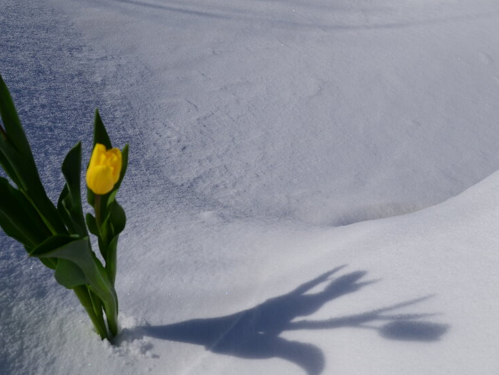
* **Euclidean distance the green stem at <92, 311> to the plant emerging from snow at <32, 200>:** 12.8 cm
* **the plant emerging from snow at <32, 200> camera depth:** 65.7 cm
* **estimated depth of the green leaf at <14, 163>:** 63.2 cm
